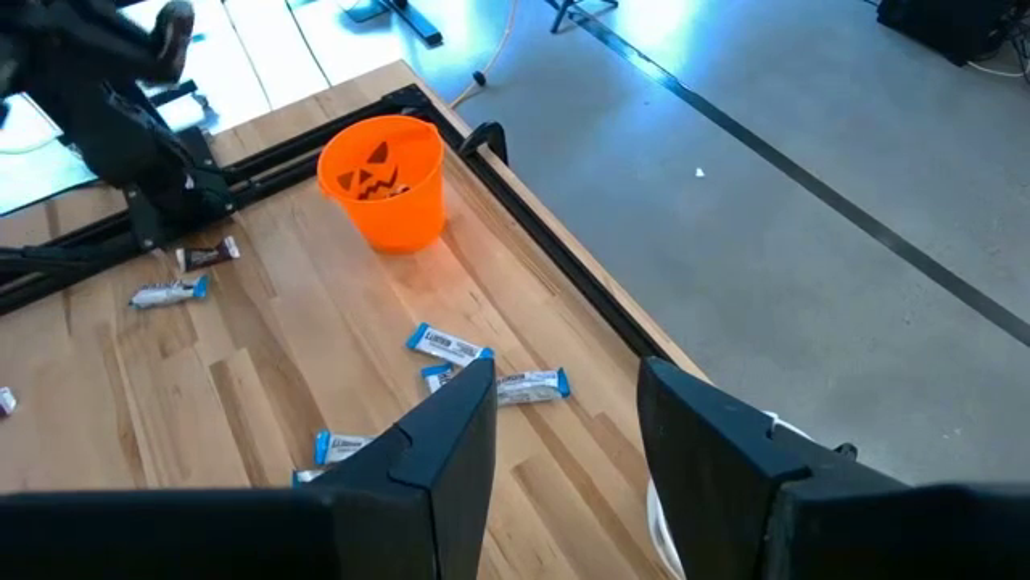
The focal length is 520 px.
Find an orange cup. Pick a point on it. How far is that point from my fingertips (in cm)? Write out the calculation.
Where the fingertips would meet: at (576, 378), depth ≈ 10.9 cm
Orange cup: at (380, 160), depth ≈ 68.4 cm
Ahead = object depth - fingertip depth = 68.4 - 10.9 = 57.5 cm
Right of the fingertips ≈ -20.1 cm
Down from the fingertips ≈ -18.8 cm
Straight-line distance = √(ahead² + right² + down²) = √(57.5² + (-20.1)² + (-18.8)²) = 63.7 cm
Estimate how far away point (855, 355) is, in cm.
150.3
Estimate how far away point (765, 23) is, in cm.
246.8
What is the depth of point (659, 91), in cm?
221.7
